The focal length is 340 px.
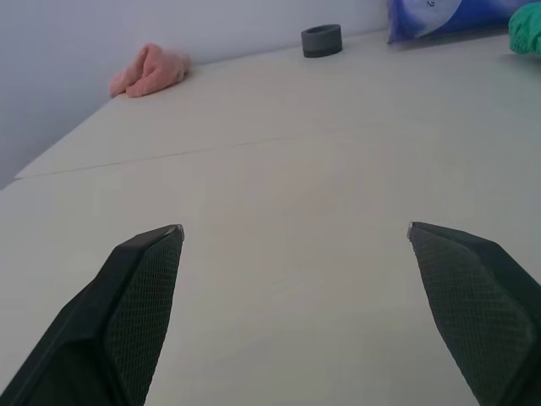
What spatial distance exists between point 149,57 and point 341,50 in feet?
1.020

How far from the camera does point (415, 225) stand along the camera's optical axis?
0.325 feet

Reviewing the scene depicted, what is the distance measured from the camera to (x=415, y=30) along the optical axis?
443 mm

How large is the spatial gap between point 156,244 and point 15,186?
38.4cm

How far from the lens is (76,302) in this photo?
0.062 m

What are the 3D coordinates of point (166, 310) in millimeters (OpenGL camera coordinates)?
(-27, -28, -87)

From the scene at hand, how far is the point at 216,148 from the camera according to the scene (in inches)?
12.76

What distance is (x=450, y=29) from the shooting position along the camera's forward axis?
443 millimetres

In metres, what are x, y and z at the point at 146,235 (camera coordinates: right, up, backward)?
(-0.032, -0.008, -0.086)

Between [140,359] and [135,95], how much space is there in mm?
566

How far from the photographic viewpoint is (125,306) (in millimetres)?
63

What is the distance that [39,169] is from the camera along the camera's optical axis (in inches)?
15.44

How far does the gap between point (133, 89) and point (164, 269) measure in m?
0.548

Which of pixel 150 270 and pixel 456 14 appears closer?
pixel 150 270

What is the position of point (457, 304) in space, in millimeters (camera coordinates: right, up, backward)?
(43, -23, -76)

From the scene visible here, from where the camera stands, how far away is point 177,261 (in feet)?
0.323

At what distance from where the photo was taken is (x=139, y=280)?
0.069 metres

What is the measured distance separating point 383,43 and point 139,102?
15.53 inches

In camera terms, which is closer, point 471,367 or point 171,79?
point 471,367
